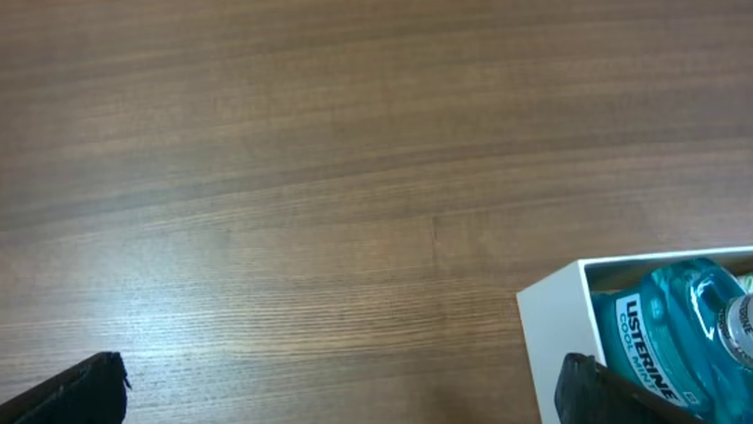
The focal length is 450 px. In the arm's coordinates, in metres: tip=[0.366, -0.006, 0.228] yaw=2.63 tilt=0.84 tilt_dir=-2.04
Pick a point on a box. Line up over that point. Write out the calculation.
Box: pixel (559, 327)
Spot straight below the gripper: (357, 389)
Offset right in the picture ≈ 0.121 m
Offset up in the picture ≈ 0.034 m
Picture right, in the arm's axes = (cos(yaw), sin(yaw)) = (cos(2.63), sin(2.63)) = (-0.872, 0.490)
Picture up, in the arm's axes = (-sin(yaw), cos(yaw)) = (-0.490, -0.872)
Move = offset right * picture right + offset up * picture up = 0.121 * (-0.872, 0.490) + 0.034 * (-0.490, -0.872) = (-0.122, 0.030) m
New position = tip + move = (0.366, -0.006) + (-0.122, 0.030) = (0.244, 0.024) m
Length of the move = sqrt((-0.122)^2 + 0.030^2) = 0.126 m
Already lined up (within 0.02 m)? 0.126 >= 0.02, so no
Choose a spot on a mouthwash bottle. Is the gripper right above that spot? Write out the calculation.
Mouthwash bottle: pixel (692, 333)
Spot straight below the gripper: (357, 389)
Offset right in the picture ≈ 0.151 m
Offset up in the picture ≈ 0.023 m
Picture right, in the arm's axes = (cos(yaw), sin(yaw)) = (cos(2.63), sin(2.63)) = (-0.872, 0.490)
Picture up, in the arm's axes = (-sin(yaw), cos(yaw)) = (-0.490, -0.872)
Move = offset right * picture right + offset up * picture up = 0.151 * (-0.872, 0.490) + 0.023 * (-0.490, -0.872) = (-0.143, 0.054) m
New position = tip + move = (0.366, -0.006) + (-0.143, 0.054) = (0.223, 0.048) m
Length of the move = sqrt((-0.143)^2 + 0.054^2) = 0.153 m
Lined up (within 0.02 m)? 0.153 >= 0.02, so no
